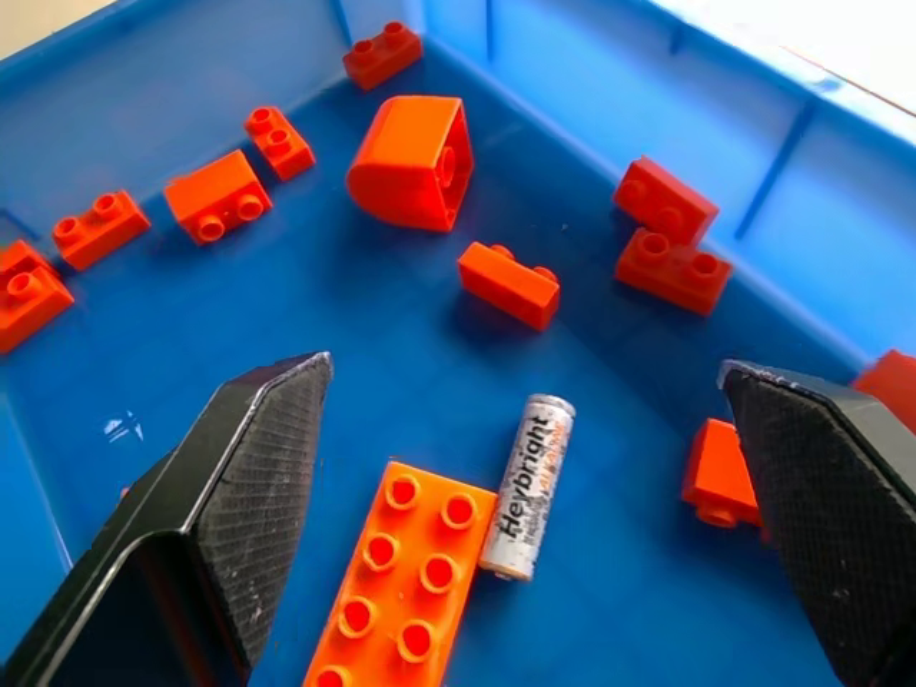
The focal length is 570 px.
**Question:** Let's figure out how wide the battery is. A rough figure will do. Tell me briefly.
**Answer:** 14 mm or so.

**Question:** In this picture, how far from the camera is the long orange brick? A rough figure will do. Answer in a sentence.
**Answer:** I'd estimate 140 mm.

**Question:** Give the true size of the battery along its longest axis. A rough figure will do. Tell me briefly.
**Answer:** Somewhere around 48 mm.

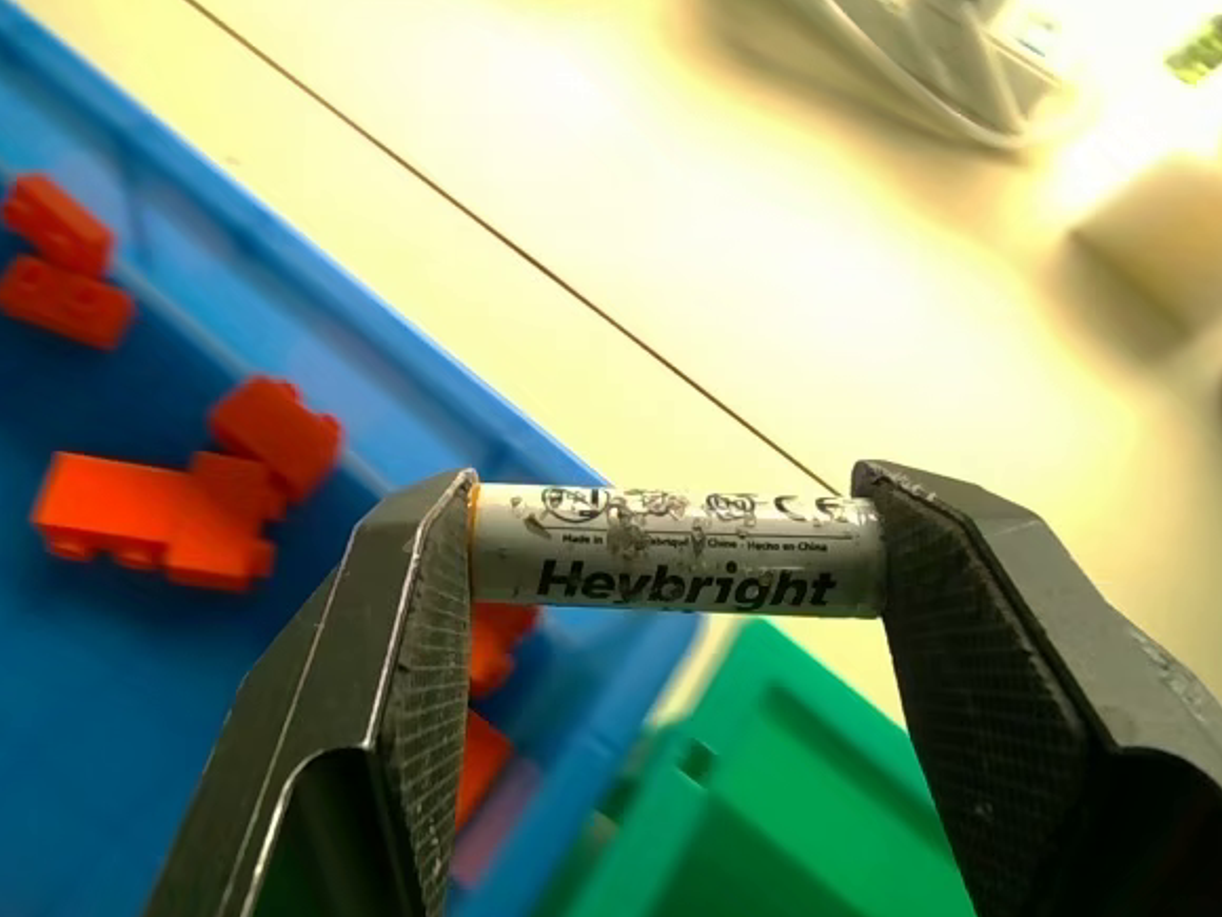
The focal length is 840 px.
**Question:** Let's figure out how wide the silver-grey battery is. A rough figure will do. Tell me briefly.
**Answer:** 13 mm or so.

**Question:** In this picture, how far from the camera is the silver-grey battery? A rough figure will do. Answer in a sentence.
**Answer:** I'd estimate 94 mm.

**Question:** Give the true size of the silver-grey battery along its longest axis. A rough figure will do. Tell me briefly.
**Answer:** Somewhere around 46 mm.

